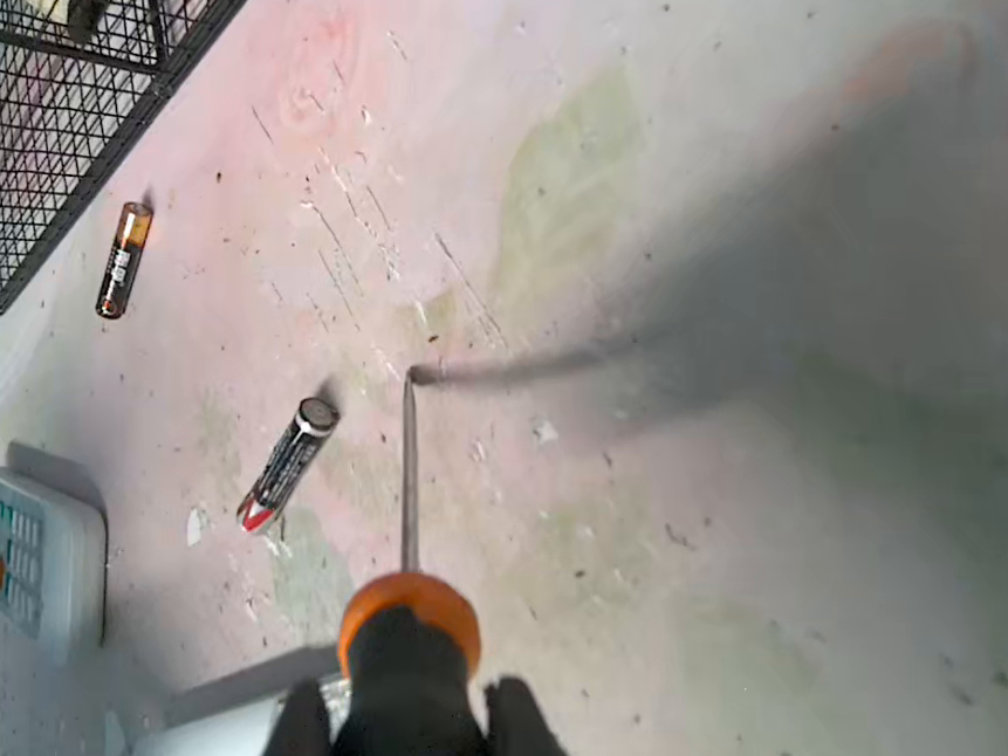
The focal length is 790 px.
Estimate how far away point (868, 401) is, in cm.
11.3
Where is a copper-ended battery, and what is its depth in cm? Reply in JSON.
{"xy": [125, 260], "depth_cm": 29.5}
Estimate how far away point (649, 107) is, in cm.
14.1
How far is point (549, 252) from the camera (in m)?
0.156
